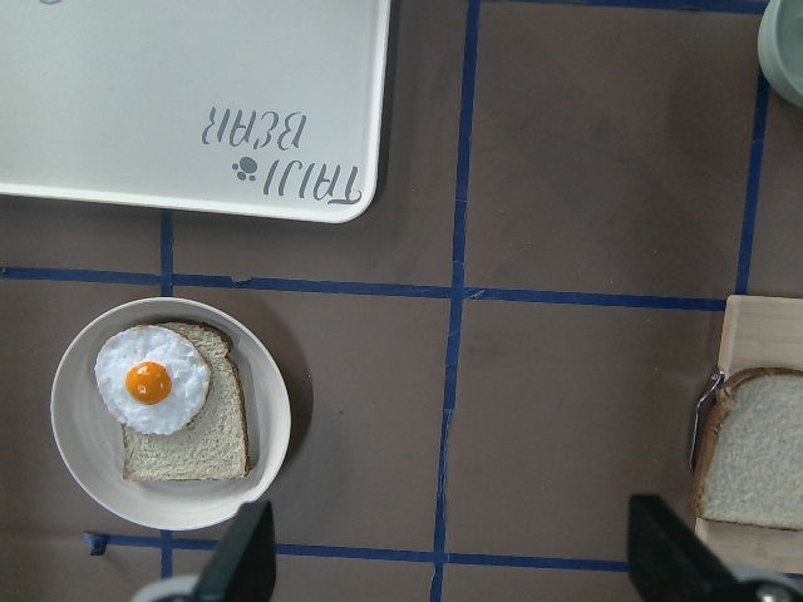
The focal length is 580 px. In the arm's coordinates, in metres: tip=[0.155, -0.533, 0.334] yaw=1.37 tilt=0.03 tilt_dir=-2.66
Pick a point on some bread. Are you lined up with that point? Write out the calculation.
Bread: pixel (748, 475)
Spot straight below the gripper: (427, 342)
Error right in the image ~ 0.260 m
Error up in the image ~ -0.111 m
Image right, in the arm's axes = (cos(yaw), sin(yaw)) = (cos(1.37), sin(1.37)) = (0.199, 0.980)
Image up, in the arm's axes = (-sin(yaw), cos(yaw)) = (-0.980, 0.199)
Move = error right * image right + error up * image up = 0.260 * (0.199, 0.980) + (-0.111) * (-0.980, 0.199) = (0.161, 0.233) m
Target = tip + move = (0.155, -0.533) + (0.161, 0.233) = (0.316, -0.300) m
Distance to move = sqrt(0.161**2 + 0.233**2) = 0.283 m
Lined up (within 0.02 m)? 0.283 >= 0.02, so no
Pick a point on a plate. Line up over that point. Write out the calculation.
Plate: pixel (88, 433)
Spot straight below the gripper: (427, 342)
Error right in the image ~ -0.291 m
Error up in the image ~ -0.073 m
Image right, in the arm's axes = (cos(yaw), sin(yaw)) = (cos(1.37), sin(1.37)) = (0.199, 0.980)
Image up, in the arm's axes = (-sin(yaw), cos(yaw)) = (-0.980, 0.199)
Move = error right * image right + error up * image up = -0.291 * (0.199, 0.980) + (-0.073) * (-0.980, 0.199) = (0.014, -0.300) m
Target = tip + move = (0.155, -0.533) + (0.014, -0.300) = (0.169, -0.833) m
Distance to move = sqrt(0.014**2 + (-0.300)**2) = 0.300 m
Lined up already (within 0.02 m)? 0.300 >= 0.02, so no
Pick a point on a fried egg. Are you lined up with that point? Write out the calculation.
Fried egg: pixel (152, 373)
Spot straight below the gripper: (427, 342)
Error right in the image ~ -0.222 m
Error up in the image ~ -0.017 m
Image right, in the arm's axes = (cos(yaw), sin(yaw)) = (cos(1.37), sin(1.37)) = (0.199, 0.980)
Image up, in the arm's axes = (-sin(yaw), cos(yaw)) = (-0.980, 0.199)
Move = error right * image right + error up * image up = -0.222 * (0.199, 0.980) + (-0.017) * (-0.980, 0.199) = (-0.028, -0.221) m
Target = tip + move = (0.155, -0.533) + (-0.028, -0.221) = (0.127, -0.754) m
Distance to move = sqrt((-0.028)**2 + (-0.221)**2) = 0.223 m
Lined up (within 0.02 m)? 0.223 >= 0.02, so no
